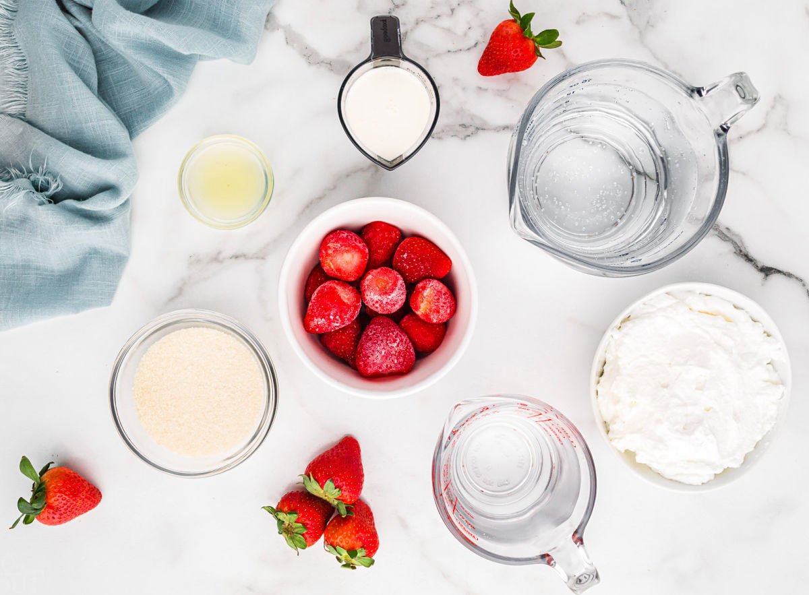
What's the distance from my viewpoint to point [513, 290]?

Approximately 0.555 m.

depth from camera for the black measuring cup located at [389, 58]

Estimated at 0.518 m.

From the camera's point of view, is the white bowl of whipped cream located at [691, 385] more than 0.22 m away?

yes

distance from camera to the small glass bowl located at [129, 405]?

Looks like 0.562 m.

is the bowl of frozen strawberries located at [377, 298] further away than 0.91 m from cam

no

